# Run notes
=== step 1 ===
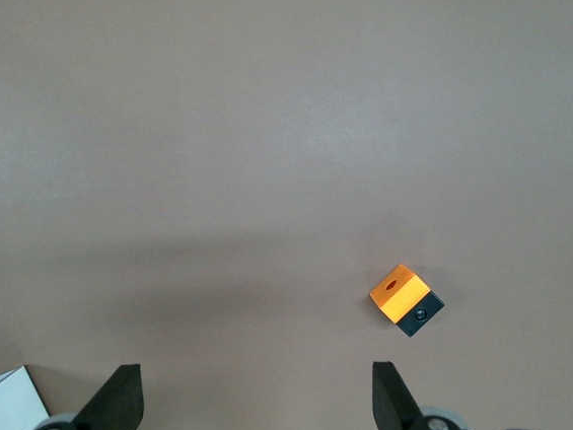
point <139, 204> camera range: 61.8 centimetres
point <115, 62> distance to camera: 59.6 centimetres
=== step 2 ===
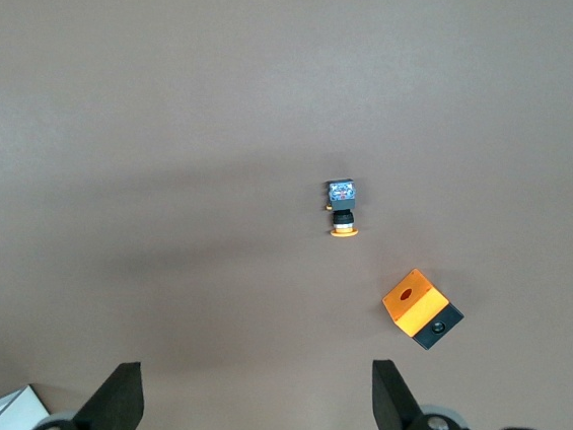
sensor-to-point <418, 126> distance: 54.3 centimetres
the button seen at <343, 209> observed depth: 54.8 centimetres
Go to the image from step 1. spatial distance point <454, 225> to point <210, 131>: 41.1 centimetres
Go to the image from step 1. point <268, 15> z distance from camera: 59.0 centimetres
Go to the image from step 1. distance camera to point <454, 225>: 62.3 centimetres
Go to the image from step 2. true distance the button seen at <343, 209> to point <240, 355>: 28.8 centimetres
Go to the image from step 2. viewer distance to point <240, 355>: 62.2 centimetres
